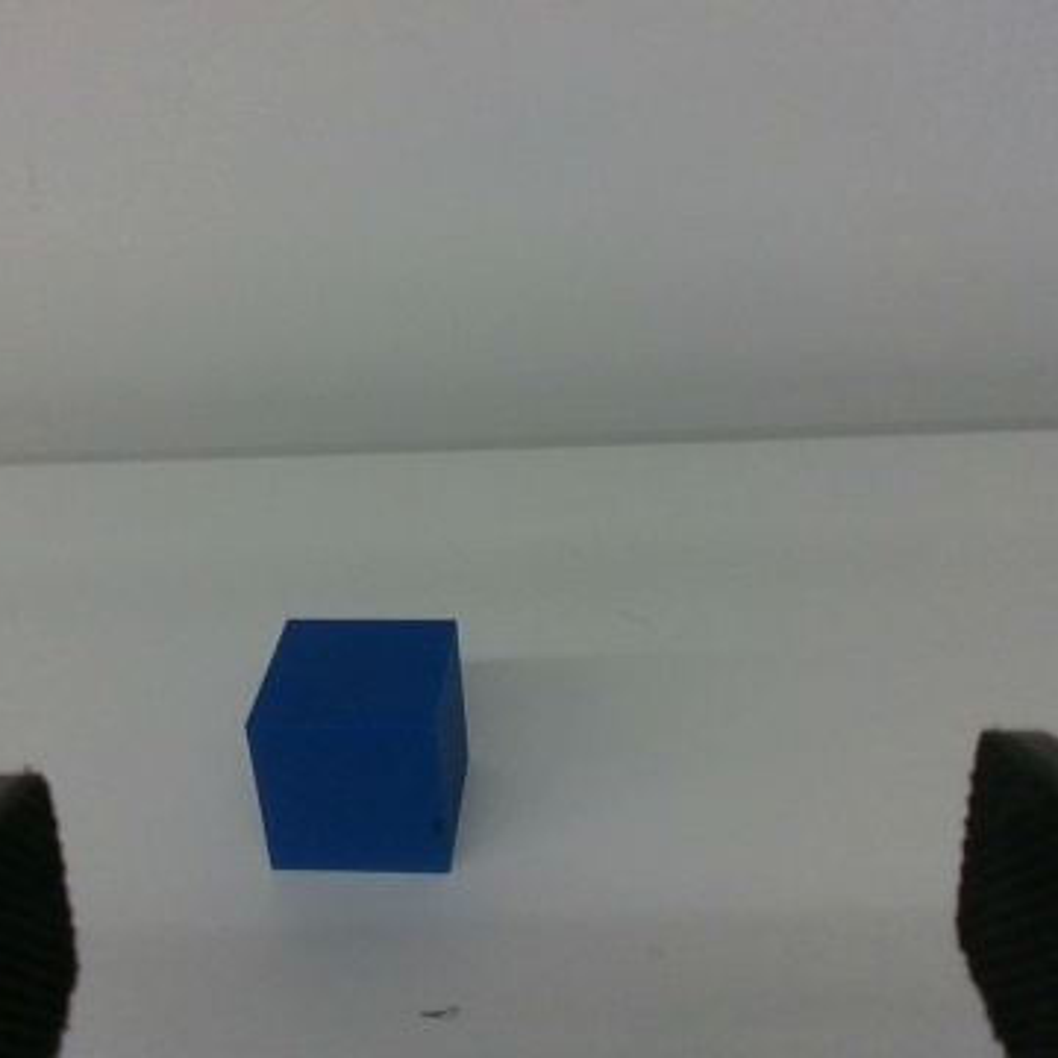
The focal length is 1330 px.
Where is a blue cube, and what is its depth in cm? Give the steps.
Position in the image: (360, 745)
Opposite edges: (357, 621), (357, 871)
Span in the image = 871 - 621 = 250 px
True span ≈ 6.8 cm
Depth = focal length * true span / span in the image = 1330 * 6.8 / 250 = 36.2 cm
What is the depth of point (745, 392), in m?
0.648
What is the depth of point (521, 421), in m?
0.659
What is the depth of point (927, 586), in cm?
47.8
